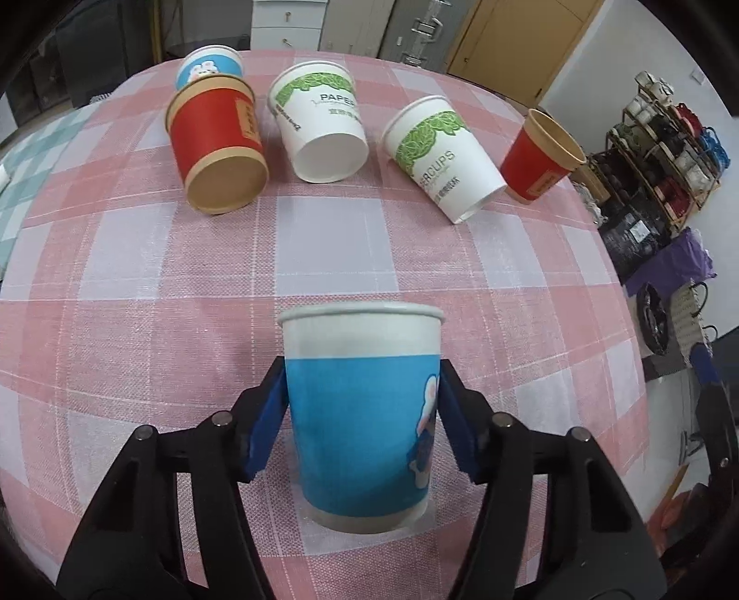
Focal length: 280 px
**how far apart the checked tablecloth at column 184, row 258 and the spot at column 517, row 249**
26.2 cm.

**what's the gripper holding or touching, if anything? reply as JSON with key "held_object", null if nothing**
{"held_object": "blue and white paper cup"}

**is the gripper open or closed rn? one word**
Closed

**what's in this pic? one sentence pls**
A wrist or gripper camera view of several paper cups on a pink and white checked tablecloth, with black gripper fingers in the foreground and a shoe rack in the background.

